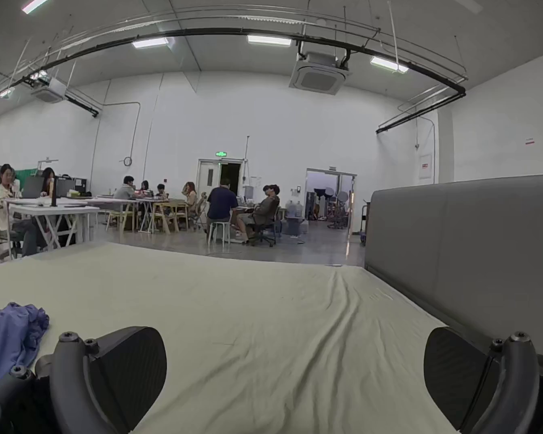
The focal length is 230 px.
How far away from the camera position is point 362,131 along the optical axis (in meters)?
7.235

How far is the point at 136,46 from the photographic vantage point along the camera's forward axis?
476.6cm

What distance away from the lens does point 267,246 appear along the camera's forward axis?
4601mm

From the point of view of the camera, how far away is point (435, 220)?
2.434ft

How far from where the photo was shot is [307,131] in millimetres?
7179

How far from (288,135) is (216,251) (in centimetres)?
488.8

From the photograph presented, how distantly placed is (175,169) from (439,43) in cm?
841.3

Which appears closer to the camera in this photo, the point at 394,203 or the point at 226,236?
the point at 394,203

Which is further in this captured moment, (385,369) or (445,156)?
(445,156)

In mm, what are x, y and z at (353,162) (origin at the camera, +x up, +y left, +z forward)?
(1866, -2748, 7317)

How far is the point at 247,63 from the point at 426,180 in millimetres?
7263

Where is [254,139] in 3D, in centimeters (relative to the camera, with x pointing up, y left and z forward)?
(247.4, 57.4, 712.5)

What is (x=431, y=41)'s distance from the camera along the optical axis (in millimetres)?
3523

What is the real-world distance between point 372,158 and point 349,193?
4.961ft

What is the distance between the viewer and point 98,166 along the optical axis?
22.452 ft

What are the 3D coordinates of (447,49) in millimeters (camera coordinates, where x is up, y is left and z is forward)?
(4279, -4282, 3553)

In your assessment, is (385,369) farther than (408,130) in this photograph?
No

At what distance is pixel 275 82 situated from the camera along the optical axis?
22.893 ft

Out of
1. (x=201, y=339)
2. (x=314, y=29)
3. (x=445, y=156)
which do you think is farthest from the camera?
(x=445, y=156)

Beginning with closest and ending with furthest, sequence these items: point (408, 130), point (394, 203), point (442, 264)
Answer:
1. point (442, 264)
2. point (394, 203)
3. point (408, 130)

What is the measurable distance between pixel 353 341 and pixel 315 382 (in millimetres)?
213

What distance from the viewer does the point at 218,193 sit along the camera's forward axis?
4.150 metres

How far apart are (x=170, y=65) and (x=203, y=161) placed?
3.721 meters
